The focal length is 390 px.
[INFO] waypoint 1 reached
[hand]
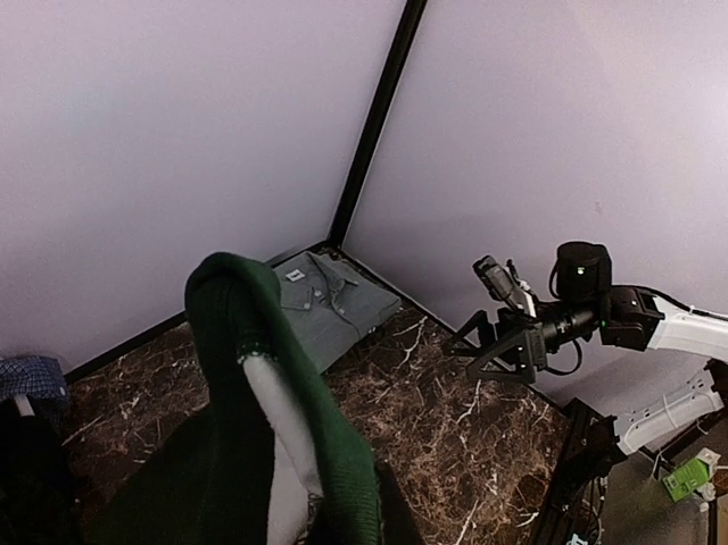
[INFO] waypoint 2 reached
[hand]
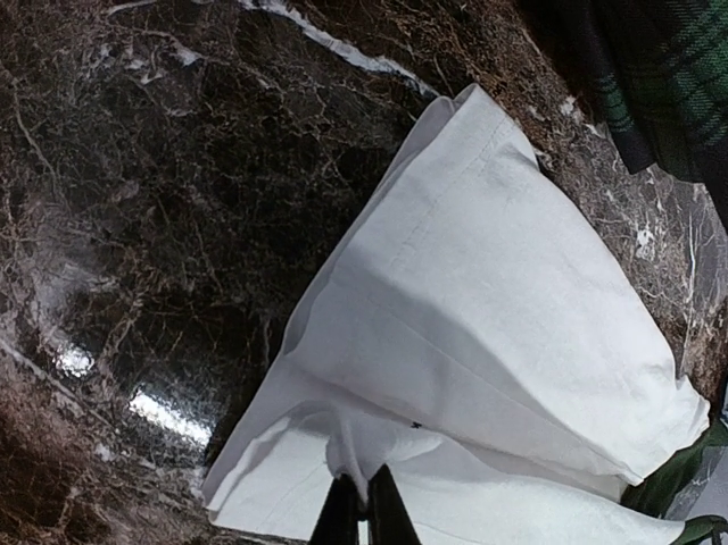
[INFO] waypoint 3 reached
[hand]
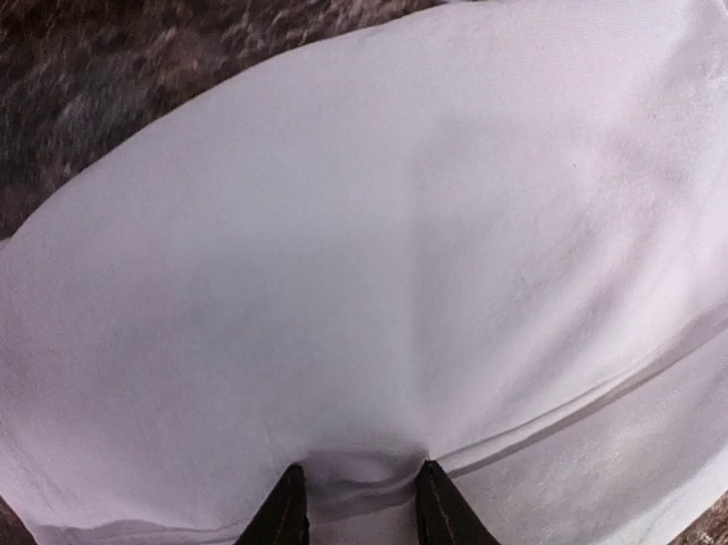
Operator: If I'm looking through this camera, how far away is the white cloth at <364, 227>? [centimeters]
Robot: 8.4 centimetres from the camera.
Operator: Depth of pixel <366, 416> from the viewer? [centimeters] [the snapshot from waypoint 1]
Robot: About 62.3 centimetres from the camera.
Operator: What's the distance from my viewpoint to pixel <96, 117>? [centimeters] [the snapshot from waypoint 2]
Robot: Pixel <96, 117> sits about 11.3 centimetres away.
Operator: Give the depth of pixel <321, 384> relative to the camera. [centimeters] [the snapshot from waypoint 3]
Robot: The depth is 8.7 centimetres.
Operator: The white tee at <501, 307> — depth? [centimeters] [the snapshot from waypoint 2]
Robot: Roughly 17.0 centimetres from the viewpoint.
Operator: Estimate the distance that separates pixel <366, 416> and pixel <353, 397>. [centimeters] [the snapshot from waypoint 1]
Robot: roughly 4.3 centimetres
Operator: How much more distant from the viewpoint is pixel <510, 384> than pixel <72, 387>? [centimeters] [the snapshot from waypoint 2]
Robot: Pixel <510, 384> is 5.8 centimetres farther back.
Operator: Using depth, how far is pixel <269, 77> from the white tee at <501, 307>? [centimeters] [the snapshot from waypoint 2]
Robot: Around 13.9 centimetres, point to point.
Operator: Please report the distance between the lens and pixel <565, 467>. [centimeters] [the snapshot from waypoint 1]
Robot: 61.1 centimetres.
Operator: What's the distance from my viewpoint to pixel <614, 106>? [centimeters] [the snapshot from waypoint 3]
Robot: That's 8.1 centimetres.
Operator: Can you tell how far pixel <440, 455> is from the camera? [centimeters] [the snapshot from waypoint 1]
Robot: That's 59.6 centimetres.
